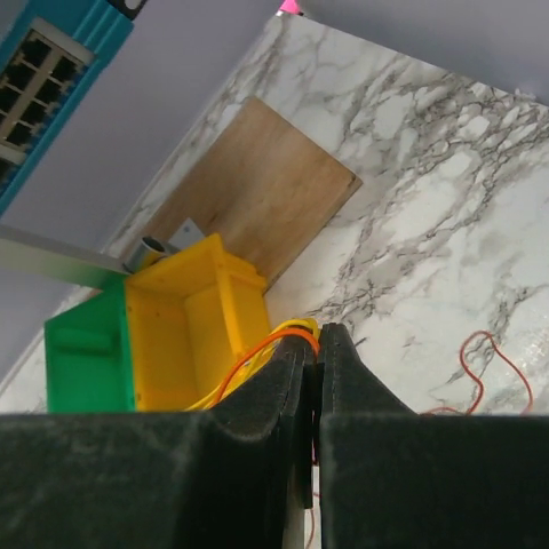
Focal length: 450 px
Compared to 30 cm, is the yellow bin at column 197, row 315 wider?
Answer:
No.
